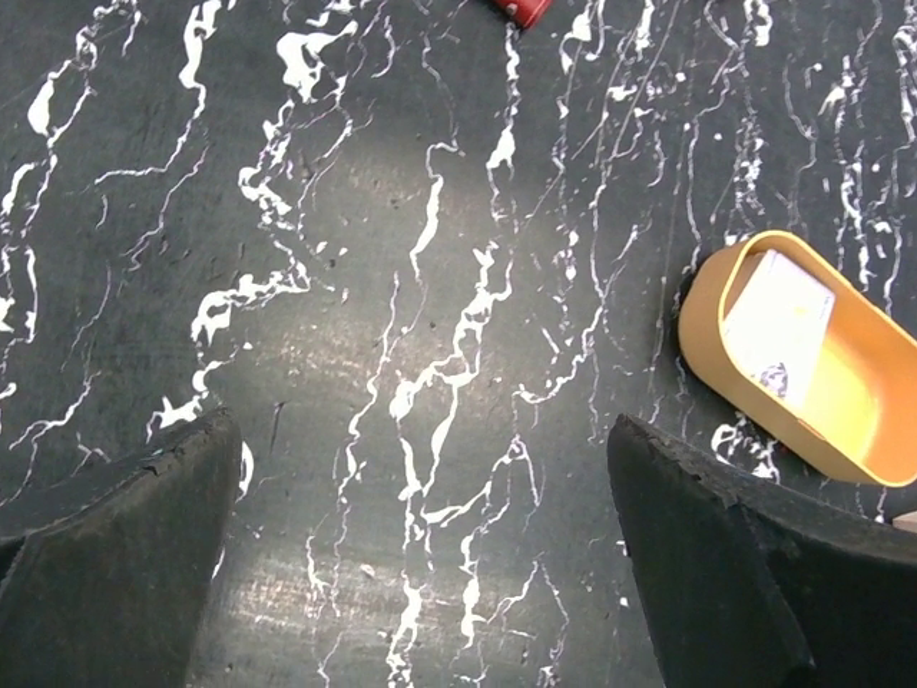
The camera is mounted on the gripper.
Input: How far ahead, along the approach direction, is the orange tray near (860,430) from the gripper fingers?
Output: 0.151 metres
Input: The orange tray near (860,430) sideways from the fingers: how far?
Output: right: 0.304 metres
